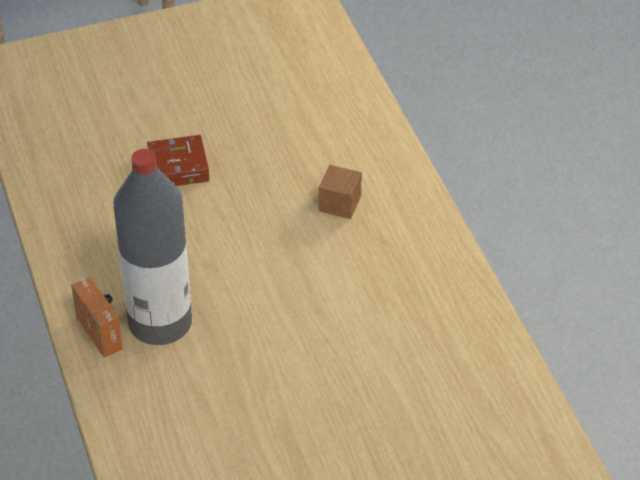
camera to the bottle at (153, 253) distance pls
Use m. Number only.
2.12
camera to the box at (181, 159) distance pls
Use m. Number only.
2.46
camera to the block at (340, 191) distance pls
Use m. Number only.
2.39
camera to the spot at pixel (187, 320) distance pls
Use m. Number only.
2.26
